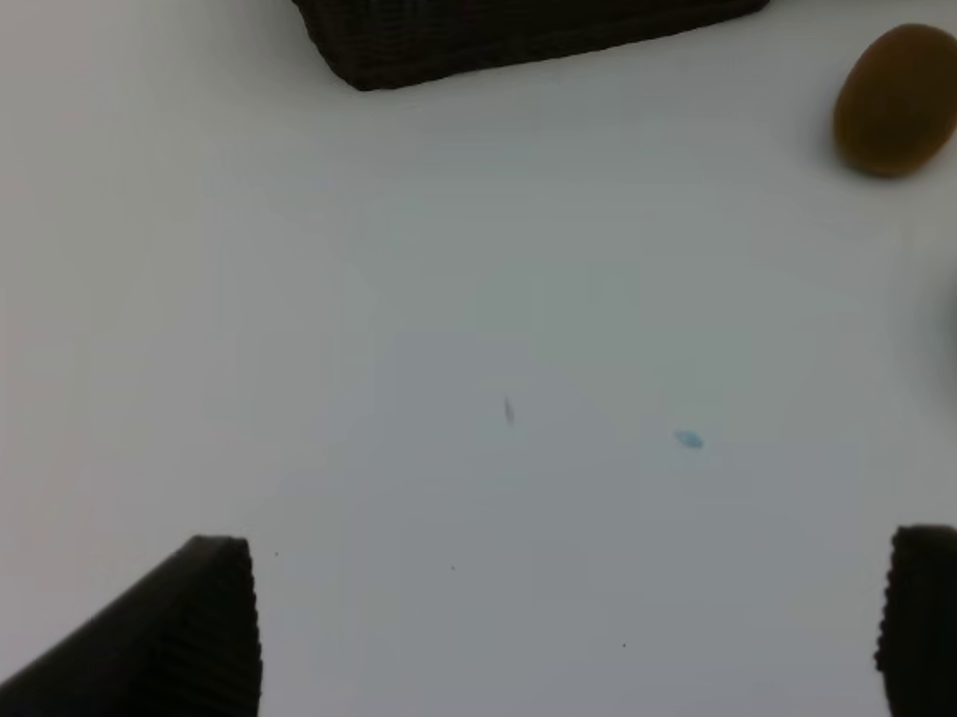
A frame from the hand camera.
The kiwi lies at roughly 0.464 m from the camera.
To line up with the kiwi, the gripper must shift right.
